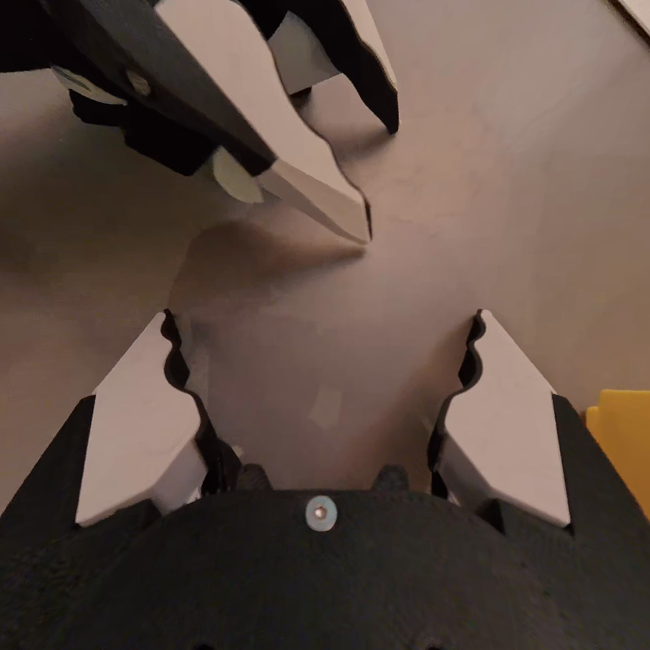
Question: In this image, which is closer: pixel (530, 461) or pixel (302, 453)? Answer in JSON.
Answer: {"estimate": "pixel (530, 461)"}

Question: Give me the range from the camera to pixel (128, 210). Use meters. Answer in JSON.
Answer: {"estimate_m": 0.151}

Question: I need to know: is pixel (411, 43) over 0.3m from the camera? Answer in JSON.
Answer: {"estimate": false}

Question: How much distance separates the camera from pixel (447, 325) (meters)? Answer in JSON.
Answer: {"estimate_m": 0.141}

